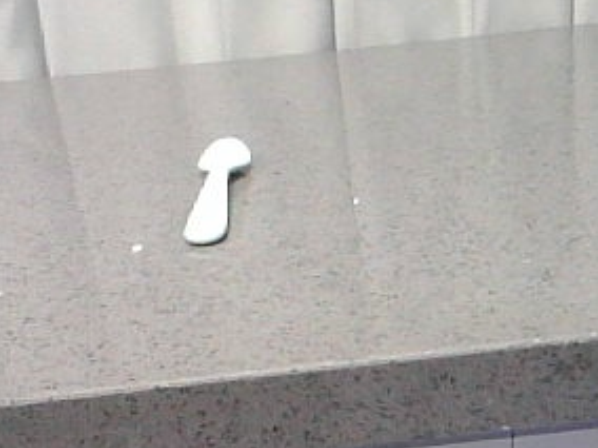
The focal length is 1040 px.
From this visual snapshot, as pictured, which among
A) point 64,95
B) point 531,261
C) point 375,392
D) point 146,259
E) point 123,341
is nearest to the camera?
point 375,392

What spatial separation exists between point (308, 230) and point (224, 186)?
7.9 cm

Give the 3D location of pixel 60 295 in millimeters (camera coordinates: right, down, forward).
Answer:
(-114, 34, 503)

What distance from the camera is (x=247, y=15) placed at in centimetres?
100.1

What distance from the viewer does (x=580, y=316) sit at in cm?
42.5

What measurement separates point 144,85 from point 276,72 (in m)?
0.117

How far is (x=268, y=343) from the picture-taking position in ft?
1.412

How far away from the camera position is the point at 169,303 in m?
0.479

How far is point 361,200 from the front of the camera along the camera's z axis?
1.934 ft

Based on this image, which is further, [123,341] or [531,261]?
[531,261]

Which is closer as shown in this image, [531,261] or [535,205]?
[531,261]

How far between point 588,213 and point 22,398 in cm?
29.6

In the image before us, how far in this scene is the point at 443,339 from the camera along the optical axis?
419 mm

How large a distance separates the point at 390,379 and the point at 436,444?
0.139 ft

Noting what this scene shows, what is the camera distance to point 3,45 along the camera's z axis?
0.998 m

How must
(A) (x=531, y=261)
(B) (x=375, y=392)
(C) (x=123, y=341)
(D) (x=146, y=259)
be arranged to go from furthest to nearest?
(D) (x=146, y=259) > (A) (x=531, y=261) > (C) (x=123, y=341) > (B) (x=375, y=392)

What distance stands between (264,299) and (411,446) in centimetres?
9.6

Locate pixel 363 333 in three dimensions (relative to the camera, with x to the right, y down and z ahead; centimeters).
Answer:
(2.7, 4.5, 43.0)

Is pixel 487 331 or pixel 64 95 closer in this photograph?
pixel 487 331

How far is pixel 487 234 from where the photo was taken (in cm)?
52.1

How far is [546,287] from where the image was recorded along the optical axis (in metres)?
0.456

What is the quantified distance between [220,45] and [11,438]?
25.53 inches

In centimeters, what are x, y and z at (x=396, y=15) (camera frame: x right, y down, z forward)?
(9.4, -19.8, 100.6)
